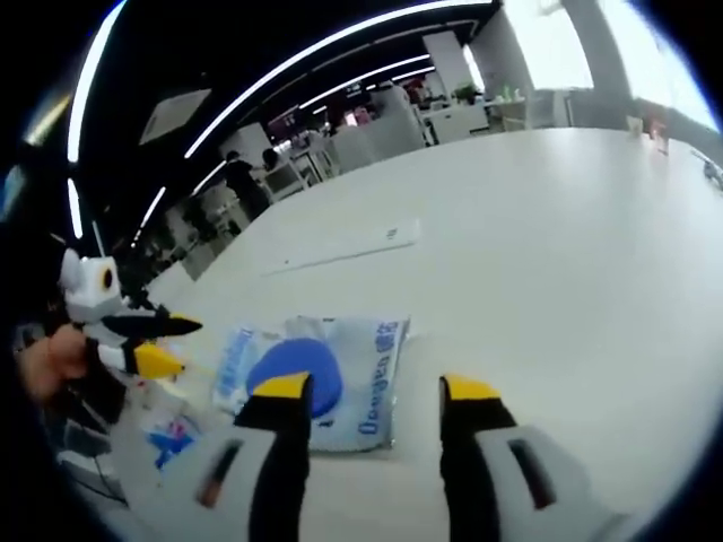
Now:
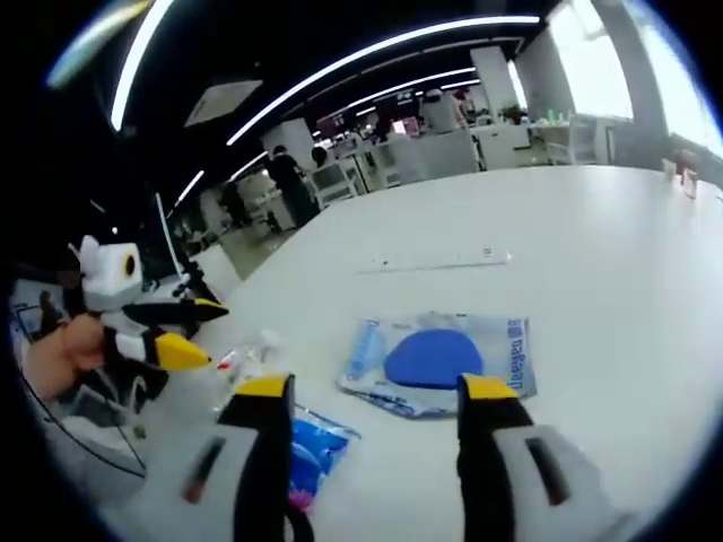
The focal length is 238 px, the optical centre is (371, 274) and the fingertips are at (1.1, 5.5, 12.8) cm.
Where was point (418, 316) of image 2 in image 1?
[286, 323]
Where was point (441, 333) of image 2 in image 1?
[301, 343]
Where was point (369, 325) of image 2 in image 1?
[243, 336]
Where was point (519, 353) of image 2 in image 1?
[381, 378]
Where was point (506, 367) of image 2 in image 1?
[365, 394]
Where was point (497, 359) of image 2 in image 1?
[356, 382]
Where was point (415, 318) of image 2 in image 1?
[283, 326]
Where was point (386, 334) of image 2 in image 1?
[257, 345]
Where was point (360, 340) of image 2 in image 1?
[228, 353]
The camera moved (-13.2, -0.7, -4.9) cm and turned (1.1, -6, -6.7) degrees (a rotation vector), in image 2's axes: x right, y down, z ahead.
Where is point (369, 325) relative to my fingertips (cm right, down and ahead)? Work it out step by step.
Same point in image 1: (243, 336)
Lens distortion: too large to triangulate
Depth ≈ 30.7 cm
Right of the camera ≈ -0.2 cm
Down from the camera ≈ 6.8 cm
Offset = (right, down, depth) - fingertips = (-0.2, 6.8, 30.7) - (1.1, 5.5, 12.8) = (-1.3, 1.3, 17.9) cm
If I closed now, would that point be between the fingertips? no
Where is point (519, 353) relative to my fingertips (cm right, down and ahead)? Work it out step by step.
Same point in image 1: (381, 378)
Lens distortion: too large to triangulate
Depth ≈ 19.3 cm
Right of the camera ≈ 14.6 cm
Down from the camera ≈ 7.9 cm
Offset = (right, down, depth) - fingertips = (14.6, 7.9, 19.3) - (1.1, 5.5, 12.8) = (13.5, 2.4, 6.5) cm
If I closed now, would that point be between the fingertips? no
